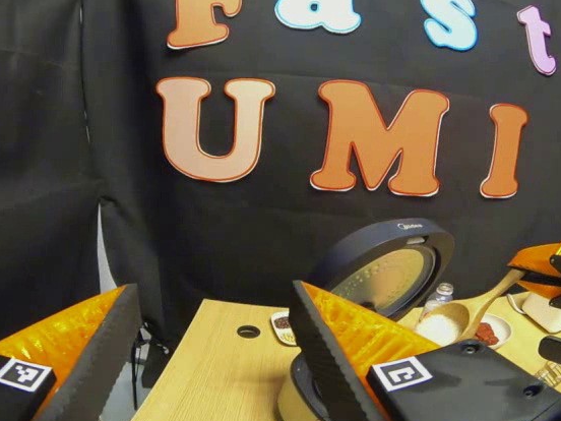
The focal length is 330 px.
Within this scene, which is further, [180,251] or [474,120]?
[180,251]

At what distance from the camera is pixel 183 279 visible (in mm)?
1054

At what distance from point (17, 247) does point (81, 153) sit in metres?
0.40

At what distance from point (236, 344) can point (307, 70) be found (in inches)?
30.91

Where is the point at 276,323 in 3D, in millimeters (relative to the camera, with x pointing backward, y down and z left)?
(-814, 340, -4)

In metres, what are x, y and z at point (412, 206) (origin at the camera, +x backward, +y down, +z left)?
(-0.854, 0.003, -0.367)

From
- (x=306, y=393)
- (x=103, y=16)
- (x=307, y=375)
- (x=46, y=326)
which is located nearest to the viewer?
(x=46, y=326)

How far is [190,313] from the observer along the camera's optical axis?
1124 millimetres

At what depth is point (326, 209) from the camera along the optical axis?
2.843 ft

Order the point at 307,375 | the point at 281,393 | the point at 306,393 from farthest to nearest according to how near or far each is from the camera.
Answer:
the point at 281,393 > the point at 307,375 > the point at 306,393

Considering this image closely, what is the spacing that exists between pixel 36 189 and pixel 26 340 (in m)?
0.70

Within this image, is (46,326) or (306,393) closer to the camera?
(46,326)

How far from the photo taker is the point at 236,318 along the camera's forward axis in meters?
0.84

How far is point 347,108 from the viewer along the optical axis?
0.78 m

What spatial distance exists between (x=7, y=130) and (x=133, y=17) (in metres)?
0.56

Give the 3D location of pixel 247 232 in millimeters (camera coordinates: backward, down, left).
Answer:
(-911, 71, 91)

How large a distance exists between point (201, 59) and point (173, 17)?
0.18 m

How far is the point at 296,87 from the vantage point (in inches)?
30.23

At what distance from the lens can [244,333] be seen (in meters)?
0.77

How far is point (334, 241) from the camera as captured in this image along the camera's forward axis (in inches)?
35.21

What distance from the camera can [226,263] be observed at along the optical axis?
95.5 centimetres

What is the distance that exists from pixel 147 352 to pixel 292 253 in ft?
3.07

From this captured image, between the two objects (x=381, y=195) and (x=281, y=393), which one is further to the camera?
(x=381, y=195)
